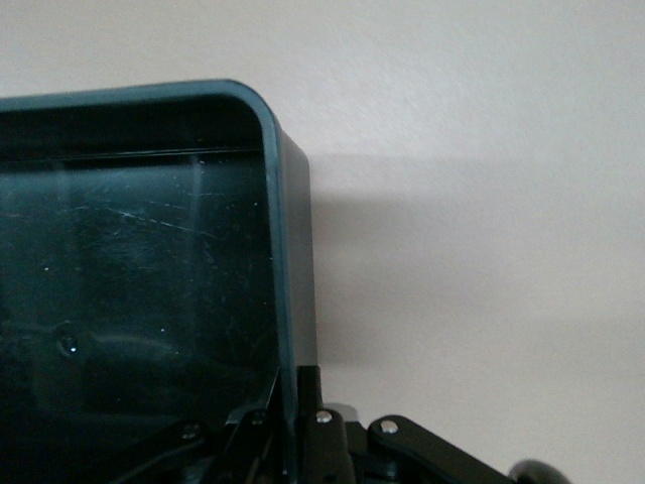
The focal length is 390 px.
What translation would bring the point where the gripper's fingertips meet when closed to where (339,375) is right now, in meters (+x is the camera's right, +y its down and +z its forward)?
(0.020, 0.026, 0.091)

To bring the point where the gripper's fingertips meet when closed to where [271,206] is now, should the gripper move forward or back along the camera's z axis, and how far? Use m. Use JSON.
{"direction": "back", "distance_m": 0.050}

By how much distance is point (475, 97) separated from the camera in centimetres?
22.1

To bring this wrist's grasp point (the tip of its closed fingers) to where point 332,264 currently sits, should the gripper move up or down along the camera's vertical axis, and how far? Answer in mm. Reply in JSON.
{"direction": "up", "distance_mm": 47}

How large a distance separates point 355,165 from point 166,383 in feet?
0.575

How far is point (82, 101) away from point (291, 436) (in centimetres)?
11.9

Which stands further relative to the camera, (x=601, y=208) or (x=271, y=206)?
(x=601, y=208)

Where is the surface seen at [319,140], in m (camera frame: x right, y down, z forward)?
(-0.003, -0.060, 0.227)

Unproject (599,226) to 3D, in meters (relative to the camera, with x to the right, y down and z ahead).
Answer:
(0.165, -0.010, 0.232)

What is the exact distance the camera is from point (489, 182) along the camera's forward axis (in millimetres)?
229

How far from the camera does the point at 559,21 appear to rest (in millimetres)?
212

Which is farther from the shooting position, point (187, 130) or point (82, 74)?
point (82, 74)

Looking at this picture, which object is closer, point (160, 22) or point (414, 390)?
point (160, 22)

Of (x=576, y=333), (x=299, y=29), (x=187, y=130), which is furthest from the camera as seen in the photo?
(x=576, y=333)

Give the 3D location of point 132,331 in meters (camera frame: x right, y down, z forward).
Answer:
(-0.117, 0.053, 0.235)

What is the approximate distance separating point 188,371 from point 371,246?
13.4cm

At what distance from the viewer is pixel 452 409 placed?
0.257 meters

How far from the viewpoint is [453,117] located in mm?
223

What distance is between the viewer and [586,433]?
0.257 m

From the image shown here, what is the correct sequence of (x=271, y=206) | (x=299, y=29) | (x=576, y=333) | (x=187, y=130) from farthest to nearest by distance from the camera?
(x=576, y=333) > (x=299, y=29) > (x=187, y=130) > (x=271, y=206)

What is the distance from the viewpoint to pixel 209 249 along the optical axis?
222mm

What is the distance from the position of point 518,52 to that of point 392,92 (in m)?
0.073

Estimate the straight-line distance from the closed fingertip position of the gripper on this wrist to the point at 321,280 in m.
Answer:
0.088

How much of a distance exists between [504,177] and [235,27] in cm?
17.6

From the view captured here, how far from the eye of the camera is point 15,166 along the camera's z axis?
220 mm

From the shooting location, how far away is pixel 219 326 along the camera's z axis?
0.230 metres

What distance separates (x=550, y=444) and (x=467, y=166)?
0.641 ft
